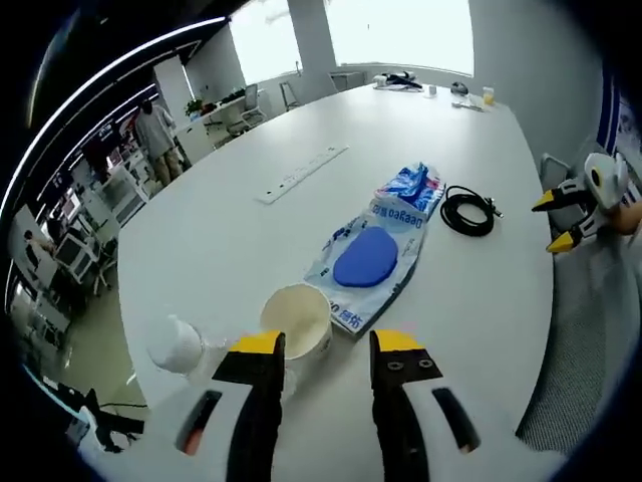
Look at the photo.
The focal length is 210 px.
Distance from camera: which is greater, the power strip at [301, 173] or the blue-and-white packet at [411, 189]?
the power strip
The white table at [251, 241] is how far from the camera?
about 36.9 cm
Point [336, 356] closer than 10 cm to the lens? Answer yes or no.
no
what is distance of the blue disc at [365, 257] to the camera
about 29.2 cm
From where the camera is, is point [452, 102] the more distant one compared to the cream paper cup at [297, 319]? Answer yes or no.
yes
How far does the camera sit from point [385, 186]?
about 40.0 cm
